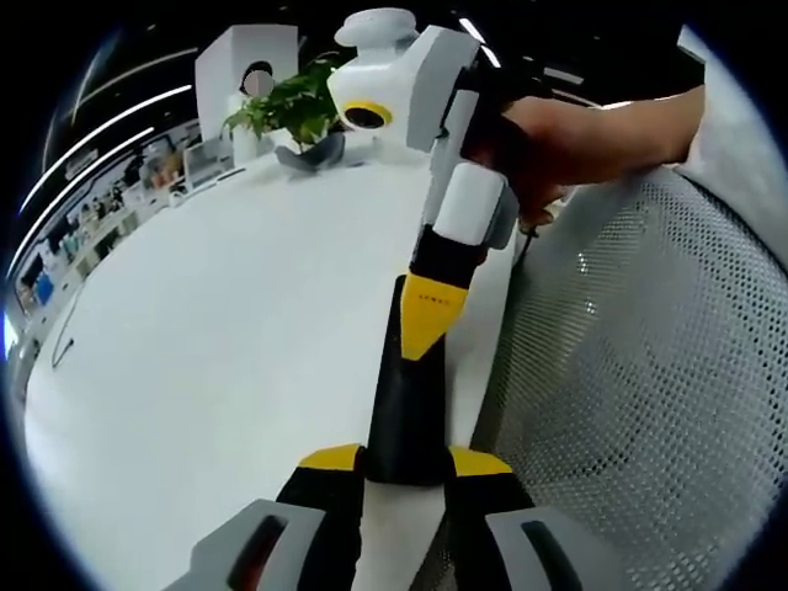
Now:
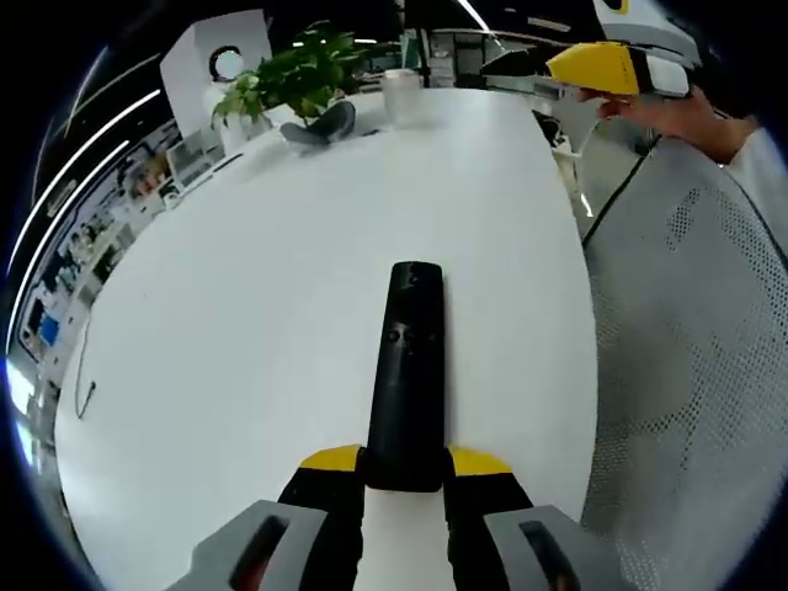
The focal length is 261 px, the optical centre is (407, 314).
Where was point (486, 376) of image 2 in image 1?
[359, 375]
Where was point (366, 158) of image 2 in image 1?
[340, 187]
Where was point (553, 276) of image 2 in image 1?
hidden
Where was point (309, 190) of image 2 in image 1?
[283, 209]
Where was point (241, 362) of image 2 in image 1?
[184, 336]
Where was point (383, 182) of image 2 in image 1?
[343, 209]
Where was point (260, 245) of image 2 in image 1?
[229, 249]
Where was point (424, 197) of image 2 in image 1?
[370, 223]
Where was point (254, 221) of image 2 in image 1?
[232, 229]
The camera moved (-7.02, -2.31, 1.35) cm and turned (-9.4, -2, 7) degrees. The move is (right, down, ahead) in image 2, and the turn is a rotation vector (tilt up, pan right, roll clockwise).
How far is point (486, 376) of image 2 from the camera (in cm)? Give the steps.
In image 1: (359, 375)
Lens distortion: small
Without the rotation = (359, 375) rotated by (9.4, 2, -7) degrees = (374, 336)
Shift in x = 374 - 486 = -112 px
Pixels from centre = 374 - 407 = -33 px
Depth = (focal length × move right - pixels from centre × move ahead) / shift = (261 × (-7.02) - (-33) × 1.35) / (-112) = (-1832.22 - (-44.55)) / (-112) = -1787.67 / (-112) = 16.0 cm
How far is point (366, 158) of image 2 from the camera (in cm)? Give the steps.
In image 1: (340, 187)
Lens distortion: too large to triangulate
Depth by eye ≈ 36.8 cm
